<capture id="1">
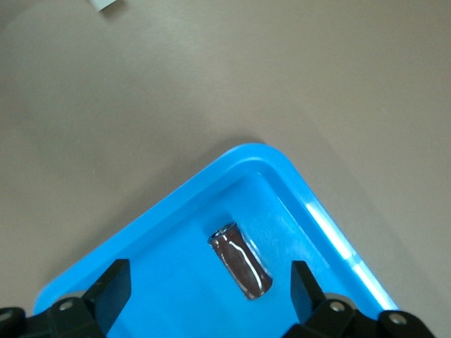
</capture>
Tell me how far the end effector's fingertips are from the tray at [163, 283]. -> 11.2 centimeters
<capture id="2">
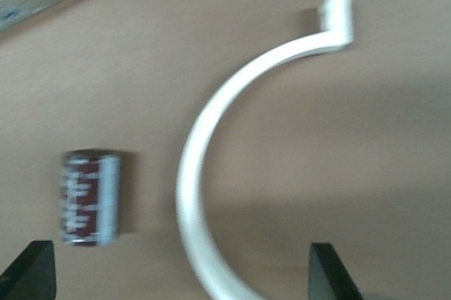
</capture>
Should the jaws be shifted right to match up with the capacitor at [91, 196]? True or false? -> False
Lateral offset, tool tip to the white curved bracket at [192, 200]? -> Right 0.2 centimeters
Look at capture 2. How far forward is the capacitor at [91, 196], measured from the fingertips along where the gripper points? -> 5.5 centimeters
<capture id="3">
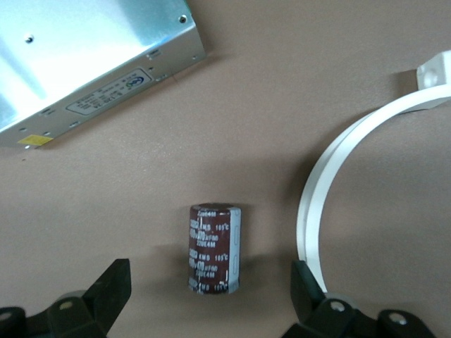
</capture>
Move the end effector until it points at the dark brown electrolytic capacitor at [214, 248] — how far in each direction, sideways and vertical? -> Right 0.3 centimeters, then up 2.3 centimeters
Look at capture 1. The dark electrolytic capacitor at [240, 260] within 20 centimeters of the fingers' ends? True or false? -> True
